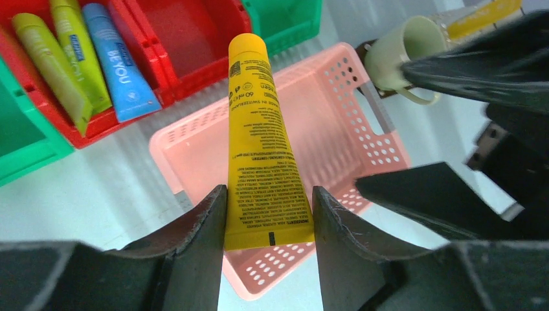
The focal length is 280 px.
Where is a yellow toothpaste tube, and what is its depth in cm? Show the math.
Position in the image: (73, 37)
Edges: (68, 58), (93, 50)
Apparent size = sqrt((93 - 68)^2 + (58 - 50)^2) = 26 px
True size: about 2.7 cm
Distance from the camera = focal length * true size / apparent size = 280 * 2.7 / 26 = 29.1 cm
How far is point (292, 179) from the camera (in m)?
0.138
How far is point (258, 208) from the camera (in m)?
0.127
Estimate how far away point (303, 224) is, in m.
0.125
